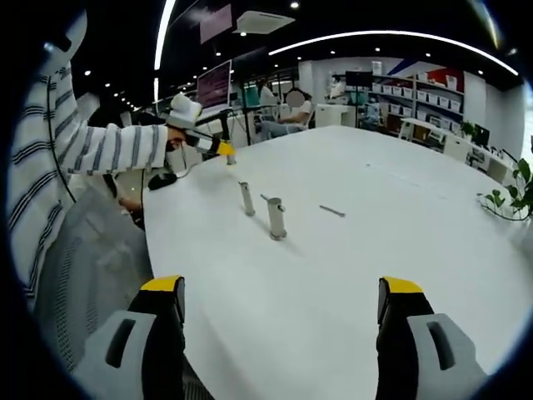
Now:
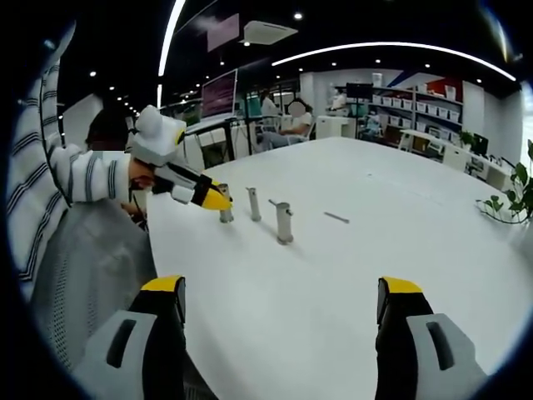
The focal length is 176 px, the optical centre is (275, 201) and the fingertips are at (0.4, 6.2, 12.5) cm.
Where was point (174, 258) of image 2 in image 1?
[169, 256]
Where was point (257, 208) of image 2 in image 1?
[251, 203]
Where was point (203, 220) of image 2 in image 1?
[198, 215]
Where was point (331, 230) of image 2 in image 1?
[327, 225]
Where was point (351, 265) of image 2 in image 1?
[346, 263]
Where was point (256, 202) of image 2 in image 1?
[249, 197]
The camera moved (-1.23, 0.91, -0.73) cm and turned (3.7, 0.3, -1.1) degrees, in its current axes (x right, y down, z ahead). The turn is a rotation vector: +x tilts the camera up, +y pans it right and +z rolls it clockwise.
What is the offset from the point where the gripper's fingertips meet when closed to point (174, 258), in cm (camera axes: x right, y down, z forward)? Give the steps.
In image 1: (169, 256)
Lens distortion: too large to triangulate
Depth ~ 24.4 cm
Right of the camera ~ -16.6 cm
Down from the camera ~ 9.3 cm
From the fingertips = (right, down, depth) - fingertips = (-16.6, 9.3, 24.4) - (0.4, 6.2, 12.5) = (-17.0, 3.1, 11.9) cm
Between the fingers? no
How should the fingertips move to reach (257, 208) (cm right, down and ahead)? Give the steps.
In image 1: (251, 203)
Lens distortion: small
With the camera's turn undone = (251, 203) rotated by (-3.7, -0.3, 1.1) degrees = (250, 214)
Shift in x = 250 - 257 = -7 px, too small to triangulate
Depth ~ 31.7 cm
Right of the camera = (x - centre x) * depth / focal length = (257 - 275) * 31.7 / 176 = -3.2 cm
Down from the camera = (y - centre y) * depth / focal length = (208 - 201) * 31.7 / 176 = 1.3 cm
From the fingertips = (right, down, depth) - fingertips = (-3.2, 1.3, 31.7) - (0.4, 6.2, 12.5) = (-3.6, -4.9, 19.2) cm
Between the fingers? no
